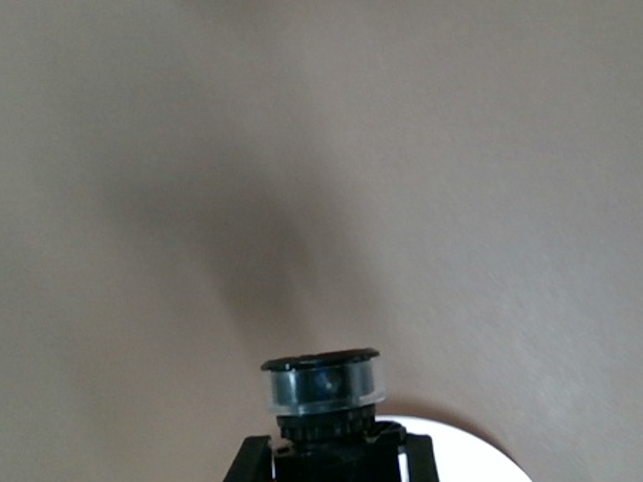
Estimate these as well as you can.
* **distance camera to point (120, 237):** 31.1cm
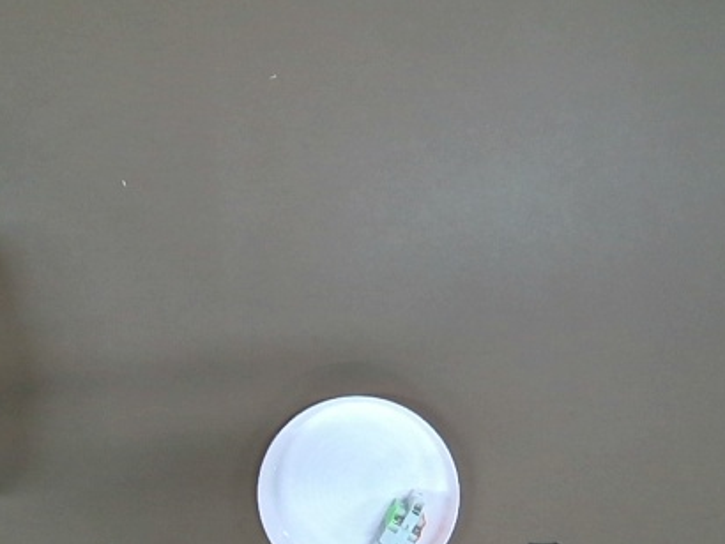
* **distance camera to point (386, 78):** 62.1cm
